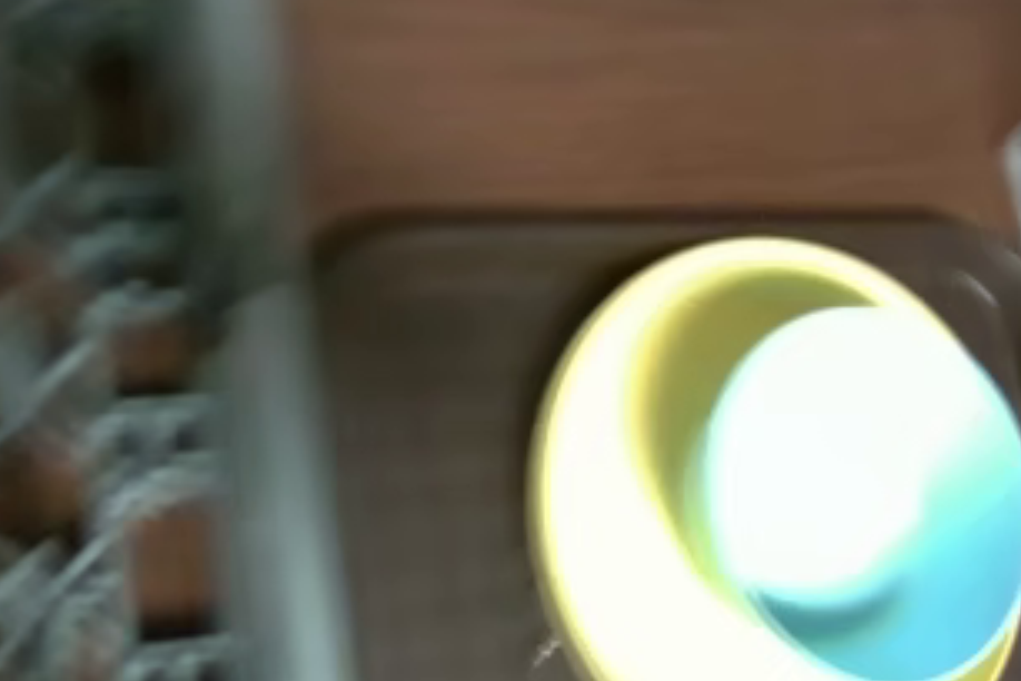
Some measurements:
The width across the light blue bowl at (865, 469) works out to 4.7in.
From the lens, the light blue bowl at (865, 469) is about 15.5in away.
